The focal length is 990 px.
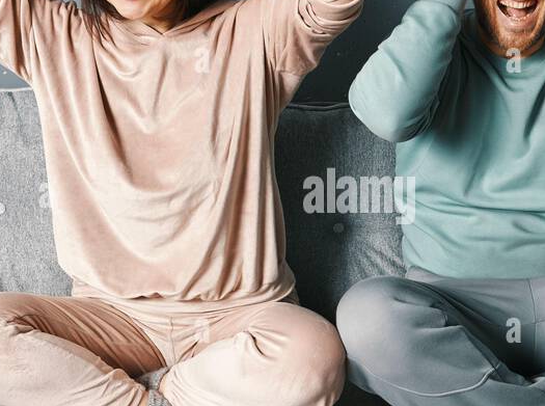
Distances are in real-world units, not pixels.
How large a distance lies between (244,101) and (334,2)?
224 millimetres

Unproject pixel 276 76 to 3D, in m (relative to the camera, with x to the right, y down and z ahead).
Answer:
(0.01, -0.21, 1.70)

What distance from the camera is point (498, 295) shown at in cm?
164

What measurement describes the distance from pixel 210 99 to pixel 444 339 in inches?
22.1

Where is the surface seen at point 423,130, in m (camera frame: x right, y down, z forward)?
(0.26, -0.13, 1.70)

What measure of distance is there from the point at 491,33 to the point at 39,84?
2.54ft

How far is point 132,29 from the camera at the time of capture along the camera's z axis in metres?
1.72

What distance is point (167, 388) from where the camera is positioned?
1535mm

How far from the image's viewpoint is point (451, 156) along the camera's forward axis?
173cm

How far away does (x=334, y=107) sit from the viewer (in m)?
1.87

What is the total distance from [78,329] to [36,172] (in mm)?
386

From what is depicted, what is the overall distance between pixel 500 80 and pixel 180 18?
566mm

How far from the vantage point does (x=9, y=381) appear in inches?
58.6

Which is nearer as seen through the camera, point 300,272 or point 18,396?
point 18,396

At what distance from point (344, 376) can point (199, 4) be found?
27.2 inches

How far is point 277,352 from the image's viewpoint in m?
1.46

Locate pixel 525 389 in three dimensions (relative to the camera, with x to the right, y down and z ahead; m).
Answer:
(0.38, 0.28, 1.45)

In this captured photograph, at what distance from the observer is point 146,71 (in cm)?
169

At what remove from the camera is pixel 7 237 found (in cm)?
190
